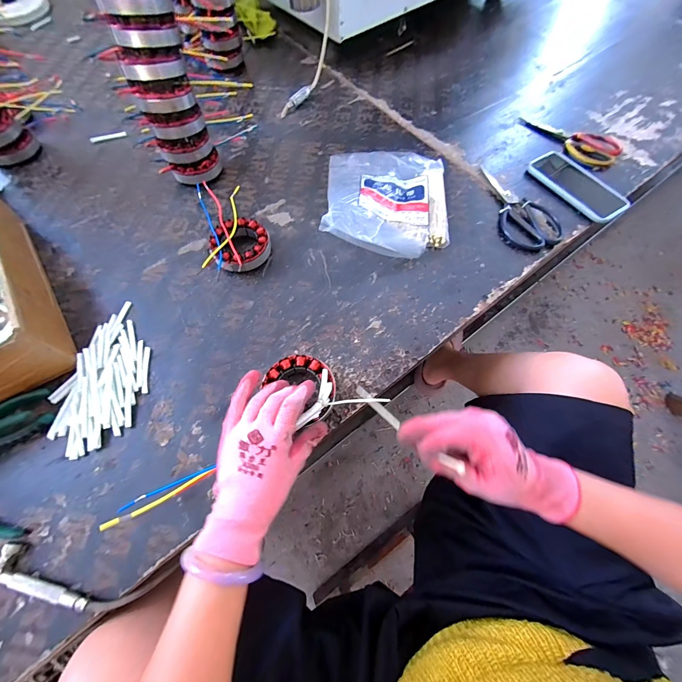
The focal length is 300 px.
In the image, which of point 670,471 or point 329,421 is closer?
point 329,421

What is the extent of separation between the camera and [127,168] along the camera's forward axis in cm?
55.5

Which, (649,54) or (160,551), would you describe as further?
(649,54)

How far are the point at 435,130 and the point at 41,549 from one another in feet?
2.823

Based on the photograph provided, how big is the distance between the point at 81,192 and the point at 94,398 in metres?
0.400

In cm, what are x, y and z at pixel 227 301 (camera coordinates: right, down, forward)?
(-16.4, -5.7, 44.0)

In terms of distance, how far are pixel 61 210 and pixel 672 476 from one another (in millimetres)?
1541

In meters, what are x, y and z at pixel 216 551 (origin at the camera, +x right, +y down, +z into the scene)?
(-0.102, 0.173, 0.251)

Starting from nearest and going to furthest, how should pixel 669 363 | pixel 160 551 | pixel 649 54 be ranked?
pixel 160 551
pixel 649 54
pixel 669 363

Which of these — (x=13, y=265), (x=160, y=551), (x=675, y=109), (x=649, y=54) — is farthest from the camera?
(x=649, y=54)

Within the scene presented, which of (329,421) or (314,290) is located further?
(314,290)

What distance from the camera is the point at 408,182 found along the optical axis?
52.8 centimetres

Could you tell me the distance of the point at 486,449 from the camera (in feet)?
0.792

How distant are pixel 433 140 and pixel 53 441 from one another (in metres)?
0.763

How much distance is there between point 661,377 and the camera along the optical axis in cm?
95.5

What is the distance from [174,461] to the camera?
346 mm

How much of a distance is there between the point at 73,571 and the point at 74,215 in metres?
0.511

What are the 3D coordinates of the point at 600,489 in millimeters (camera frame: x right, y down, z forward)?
(235, 135, 276)

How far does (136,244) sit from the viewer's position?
480 millimetres

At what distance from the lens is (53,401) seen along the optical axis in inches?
14.44

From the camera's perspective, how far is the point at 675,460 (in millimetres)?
866

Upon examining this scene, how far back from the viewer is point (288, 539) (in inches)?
31.34

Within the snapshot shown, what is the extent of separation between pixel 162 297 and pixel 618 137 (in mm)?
906
